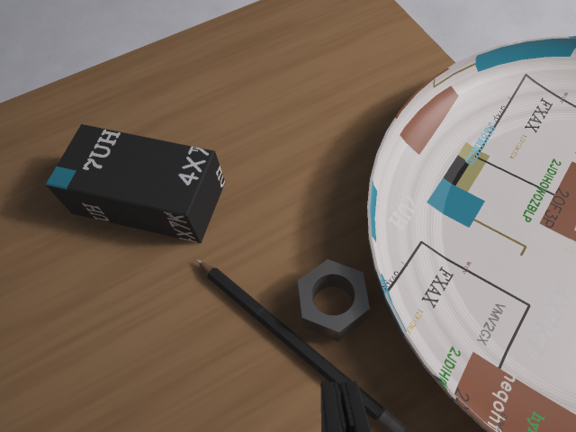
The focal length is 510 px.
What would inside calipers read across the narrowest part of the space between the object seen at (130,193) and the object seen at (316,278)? 6.1 centimetres
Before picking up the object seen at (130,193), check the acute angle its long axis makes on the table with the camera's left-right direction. 16°
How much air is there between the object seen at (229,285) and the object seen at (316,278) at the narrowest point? 0.5 centimetres
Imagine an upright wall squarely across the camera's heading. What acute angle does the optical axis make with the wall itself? 29°
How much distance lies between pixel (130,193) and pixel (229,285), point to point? 6.8 centimetres
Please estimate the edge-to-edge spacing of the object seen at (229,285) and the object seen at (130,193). 1.1 centimetres
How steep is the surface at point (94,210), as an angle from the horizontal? 90°
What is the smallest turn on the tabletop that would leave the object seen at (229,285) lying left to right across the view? 41°
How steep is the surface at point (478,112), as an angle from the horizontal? 20°
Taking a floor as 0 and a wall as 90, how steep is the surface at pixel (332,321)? 0°
